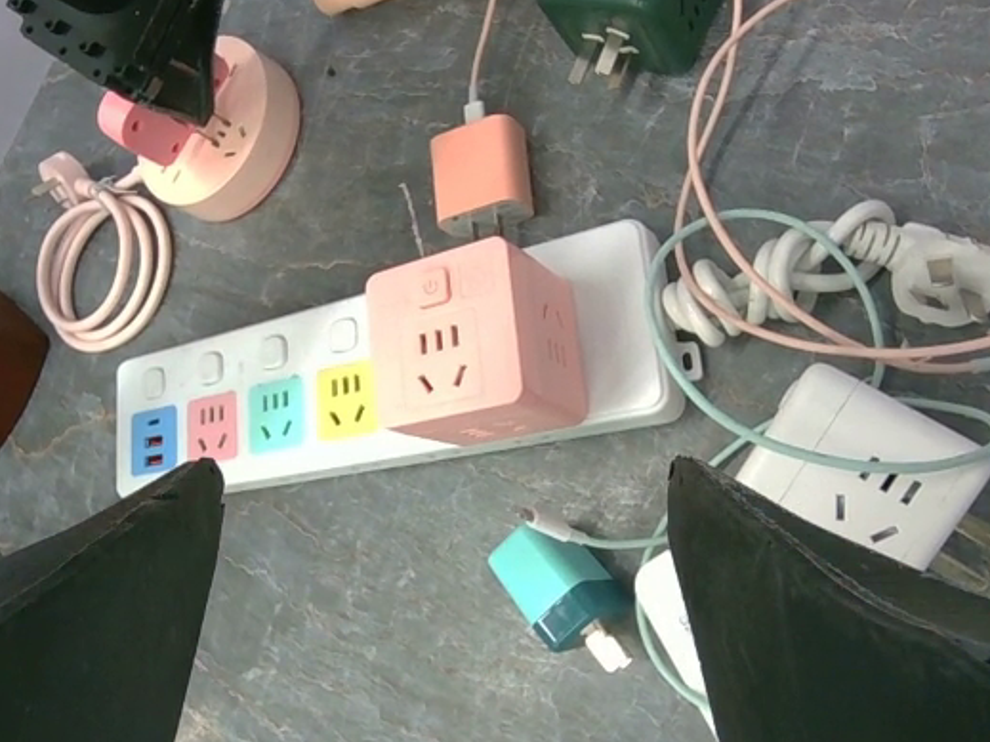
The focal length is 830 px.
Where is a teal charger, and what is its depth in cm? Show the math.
Position in the image: (569, 597)
Endpoints: (510, 537), (629, 663)
Span in pixels = √((629 - 510)² + (663 - 537)²) = 173 px
True span ≈ 6.6 cm
Depth = focal length · true span / span in pixels = 830 · 6.6 / 173 = 31.7 cm
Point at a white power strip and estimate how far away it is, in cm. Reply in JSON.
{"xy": [288, 371], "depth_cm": 39.6}
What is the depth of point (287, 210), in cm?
45.5
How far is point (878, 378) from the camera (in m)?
0.291
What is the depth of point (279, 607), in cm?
41.3
